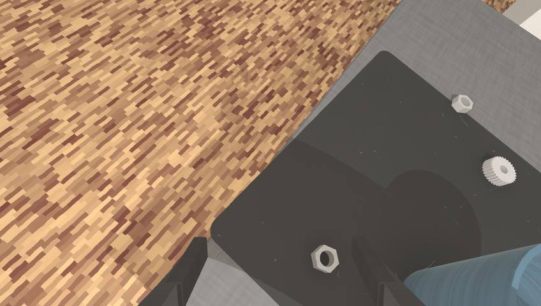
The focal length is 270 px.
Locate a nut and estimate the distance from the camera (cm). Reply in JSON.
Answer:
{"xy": [332, 259], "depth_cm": 19.4}

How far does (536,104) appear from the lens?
0.315 meters

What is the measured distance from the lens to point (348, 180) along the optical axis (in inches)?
8.87

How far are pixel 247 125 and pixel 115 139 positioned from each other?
455 mm

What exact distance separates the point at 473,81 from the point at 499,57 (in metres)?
0.069

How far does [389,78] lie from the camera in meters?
0.280

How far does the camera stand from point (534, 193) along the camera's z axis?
26.2 centimetres

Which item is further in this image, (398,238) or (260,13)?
(260,13)

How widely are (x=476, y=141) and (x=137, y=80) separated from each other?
1.053 m

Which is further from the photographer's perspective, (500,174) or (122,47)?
(122,47)

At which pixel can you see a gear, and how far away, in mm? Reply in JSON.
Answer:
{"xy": [499, 171], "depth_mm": 251}

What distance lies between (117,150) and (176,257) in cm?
40.0

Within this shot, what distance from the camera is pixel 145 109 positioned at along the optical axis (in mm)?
981

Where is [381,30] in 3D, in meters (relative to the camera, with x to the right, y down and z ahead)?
(0.125, -0.137, 0.307)

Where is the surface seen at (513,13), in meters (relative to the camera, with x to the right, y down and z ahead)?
(1.152, -0.662, 1.302)

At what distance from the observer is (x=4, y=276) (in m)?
0.721

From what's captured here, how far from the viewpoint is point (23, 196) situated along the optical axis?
80.0 cm

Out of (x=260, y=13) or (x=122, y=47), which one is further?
(x=260, y=13)

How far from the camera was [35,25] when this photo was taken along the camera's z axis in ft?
3.336
